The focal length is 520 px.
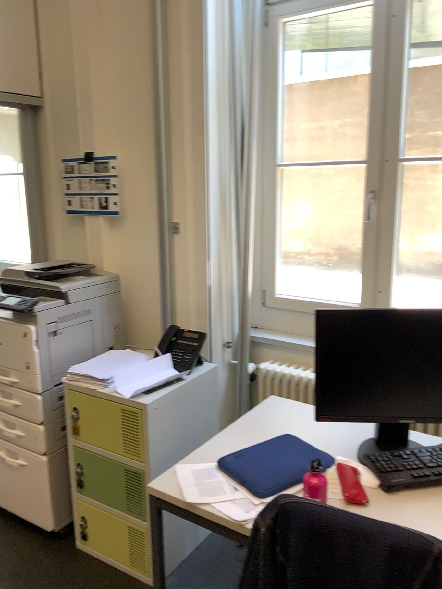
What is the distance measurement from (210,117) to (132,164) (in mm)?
458

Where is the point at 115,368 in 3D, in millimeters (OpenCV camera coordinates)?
(-461, 322, 2259)

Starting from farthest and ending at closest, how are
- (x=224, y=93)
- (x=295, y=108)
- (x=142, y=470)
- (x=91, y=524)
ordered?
(x=295, y=108)
(x=224, y=93)
(x=91, y=524)
(x=142, y=470)

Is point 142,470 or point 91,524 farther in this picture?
point 91,524

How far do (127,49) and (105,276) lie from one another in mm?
1105

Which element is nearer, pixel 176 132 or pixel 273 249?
pixel 176 132

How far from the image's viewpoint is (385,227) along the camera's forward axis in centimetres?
243

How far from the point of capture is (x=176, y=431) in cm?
217

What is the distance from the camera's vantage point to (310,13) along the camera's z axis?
2462 mm

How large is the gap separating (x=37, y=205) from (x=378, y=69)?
1.98 meters

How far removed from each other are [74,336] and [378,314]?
1415 mm

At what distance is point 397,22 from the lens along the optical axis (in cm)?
229

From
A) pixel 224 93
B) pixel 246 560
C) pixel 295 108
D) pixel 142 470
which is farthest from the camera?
pixel 295 108

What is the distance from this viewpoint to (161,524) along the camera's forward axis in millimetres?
2137

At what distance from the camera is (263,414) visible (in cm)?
207

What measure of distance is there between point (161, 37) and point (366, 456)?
1967 mm

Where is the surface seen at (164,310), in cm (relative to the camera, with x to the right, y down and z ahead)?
(-29, 8, 267)

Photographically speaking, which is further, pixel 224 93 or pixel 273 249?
pixel 273 249

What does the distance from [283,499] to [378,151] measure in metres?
1.78

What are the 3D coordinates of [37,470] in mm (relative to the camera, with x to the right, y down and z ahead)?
(-850, 816, 2405)

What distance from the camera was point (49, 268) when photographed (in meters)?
2.63

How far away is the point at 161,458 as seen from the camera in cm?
212

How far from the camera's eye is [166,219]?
8.25 feet
